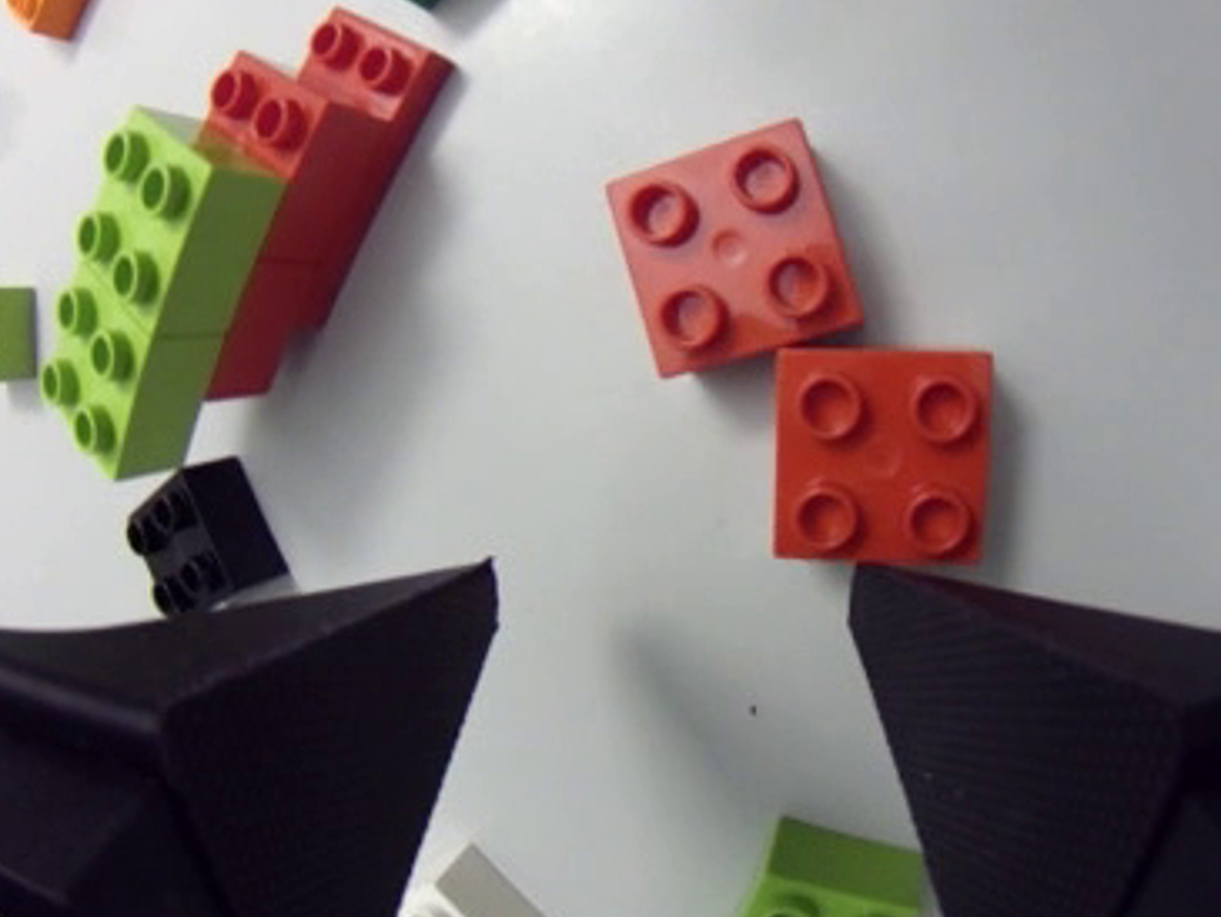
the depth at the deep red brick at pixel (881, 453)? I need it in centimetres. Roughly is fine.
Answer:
10 cm
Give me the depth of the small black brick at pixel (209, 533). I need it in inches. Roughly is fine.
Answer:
6 in
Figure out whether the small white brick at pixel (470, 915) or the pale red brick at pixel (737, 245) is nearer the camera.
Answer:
the pale red brick
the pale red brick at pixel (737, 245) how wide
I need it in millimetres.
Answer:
31 mm
